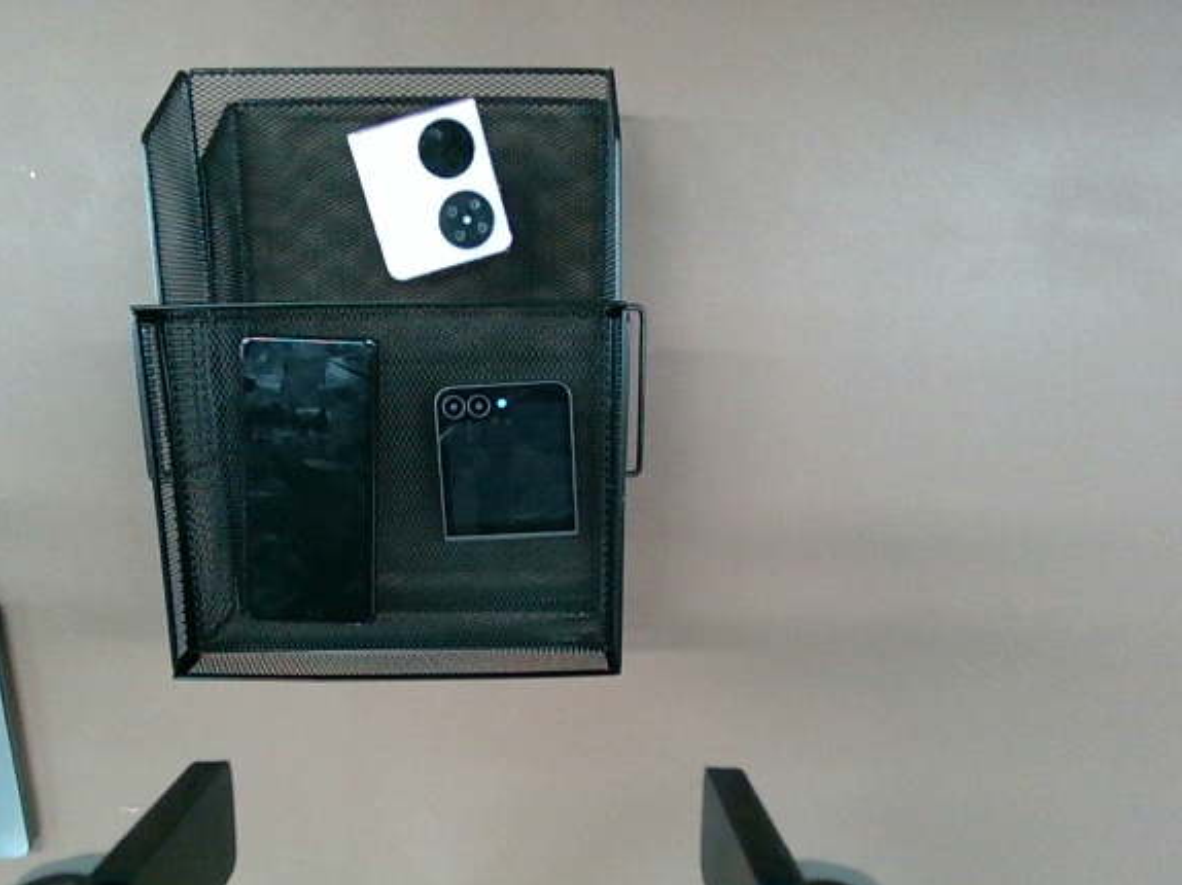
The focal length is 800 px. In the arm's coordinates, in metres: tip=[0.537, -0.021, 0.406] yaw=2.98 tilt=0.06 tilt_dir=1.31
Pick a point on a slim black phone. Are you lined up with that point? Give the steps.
Slim black phone: at (309, 390)
Where the gripper would land: (505, 520)
Gap right in the image: about -0.103 m
Gap up in the image: about 0.069 m
Image right, in the arm's axes = (cos(yaw), sin(yaw)) = (cos(2.98), sin(2.98)) = (-0.987, 0.161)
Image up, in the arm's axes = (-sin(yaw), cos(yaw)) = (-0.161, -0.987)
Move = gap right * image right + gap up * image up = -0.103 * (-0.987, 0.161) + 0.069 * (-0.161, -0.987) = (0.091, -0.085) m
Target = tip + move = (0.537, -0.021) + (0.091, -0.085) = (0.628, -0.106) m
Distance to move = sqrt(0.091^2 + (-0.085)^2) = 0.125 m
Lined up (within 0.02 m)? 0.125 >= 0.02, so no
